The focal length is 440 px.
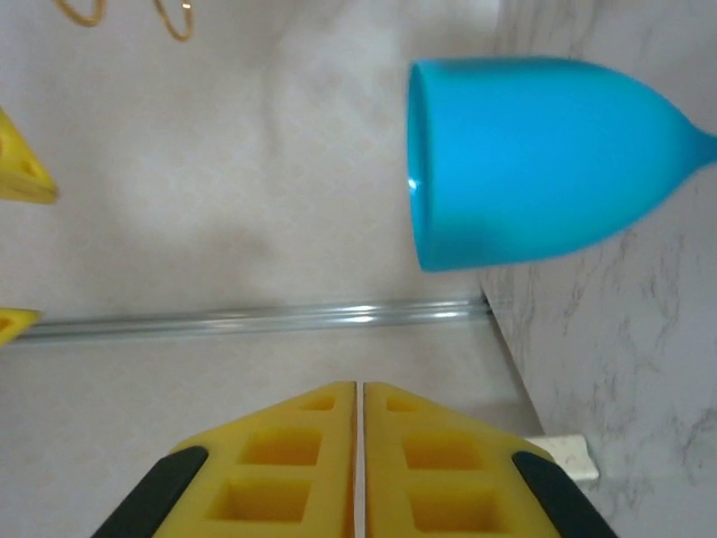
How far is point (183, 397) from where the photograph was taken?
2.281 feet

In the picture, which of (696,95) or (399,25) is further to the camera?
(399,25)

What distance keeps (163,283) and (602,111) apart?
0.80m

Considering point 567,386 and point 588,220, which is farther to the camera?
point 567,386

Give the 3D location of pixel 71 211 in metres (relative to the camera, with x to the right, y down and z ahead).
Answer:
(-0.475, -0.093, 0.721)

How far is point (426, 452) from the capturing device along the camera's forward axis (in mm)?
72

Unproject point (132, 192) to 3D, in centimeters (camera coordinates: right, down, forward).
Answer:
(-36.1, -12.1, 70.3)

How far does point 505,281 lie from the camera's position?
625 mm

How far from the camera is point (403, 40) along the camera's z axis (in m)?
0.59

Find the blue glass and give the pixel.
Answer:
(538,163)

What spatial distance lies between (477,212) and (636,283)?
0.24 meters

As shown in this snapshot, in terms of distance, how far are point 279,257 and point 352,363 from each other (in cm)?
22.4

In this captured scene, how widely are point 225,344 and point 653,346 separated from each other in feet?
2.23

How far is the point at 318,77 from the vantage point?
0.61m

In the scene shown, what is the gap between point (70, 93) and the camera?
0.62m

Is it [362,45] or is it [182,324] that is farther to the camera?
[182,324]

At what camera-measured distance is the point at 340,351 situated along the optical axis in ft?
2.52

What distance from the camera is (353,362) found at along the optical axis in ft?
2.43
